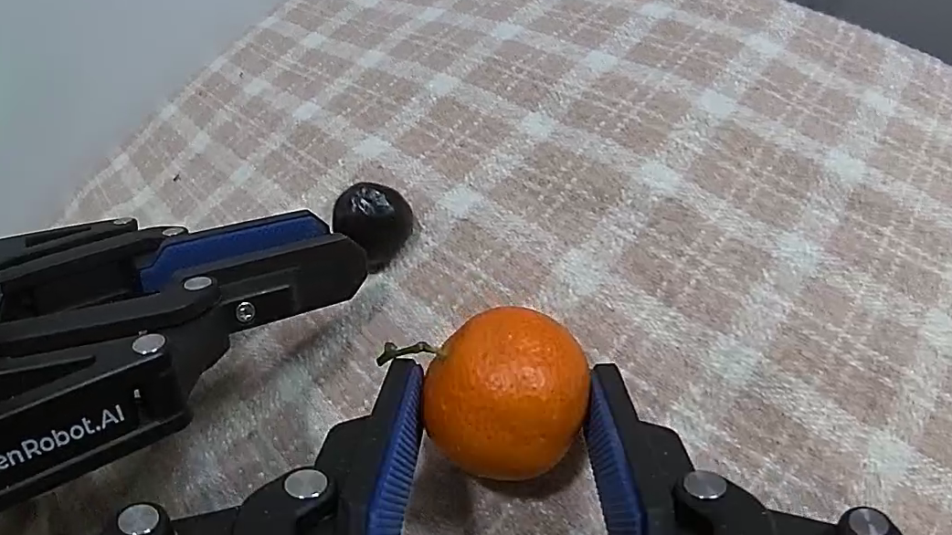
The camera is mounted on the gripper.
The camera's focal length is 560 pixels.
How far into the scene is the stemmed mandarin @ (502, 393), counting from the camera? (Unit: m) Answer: 0.102m
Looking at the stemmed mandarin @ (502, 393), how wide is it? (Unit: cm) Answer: 3.3cm
